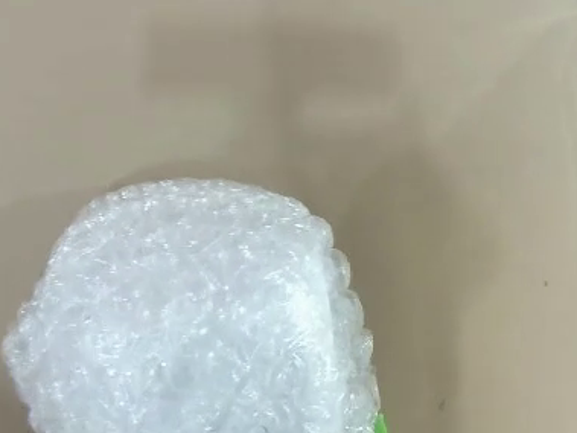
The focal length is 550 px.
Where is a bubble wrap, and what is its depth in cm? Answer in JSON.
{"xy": [189, 343], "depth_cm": 9.8}
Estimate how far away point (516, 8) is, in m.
0.161
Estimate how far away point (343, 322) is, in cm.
10.2
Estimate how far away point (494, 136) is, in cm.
17.1
